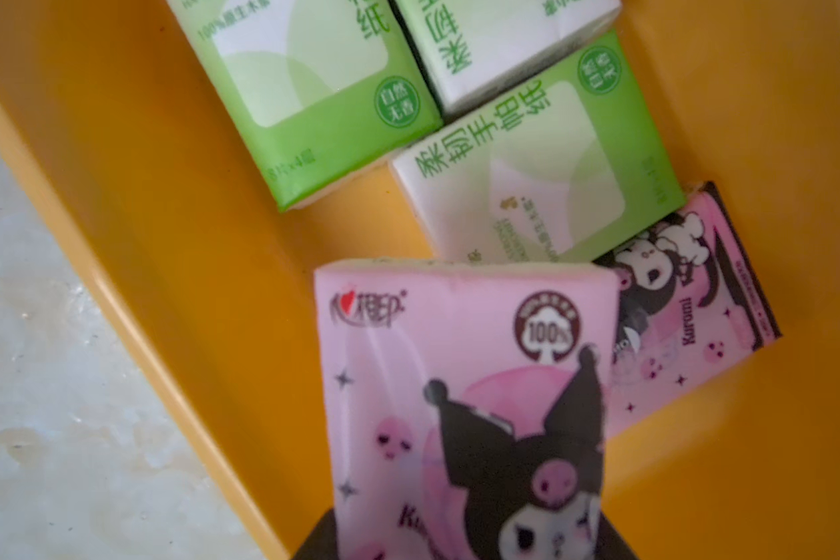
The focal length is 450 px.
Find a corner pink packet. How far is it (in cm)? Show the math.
Location: (467, 357)
Edge pixels: (332, 473), (602, 480)
Size in pixels = sqrt((602 - 332)**2 + (480 - 473)**2) = 270 px
Actual size ~ 4.5 cm
Depth = focal length * actual size / size in pixels = 450 * 4.5 / 270 = 7.5 cm
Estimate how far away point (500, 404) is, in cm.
7.3
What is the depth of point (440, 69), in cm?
12.2
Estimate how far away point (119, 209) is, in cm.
9.9
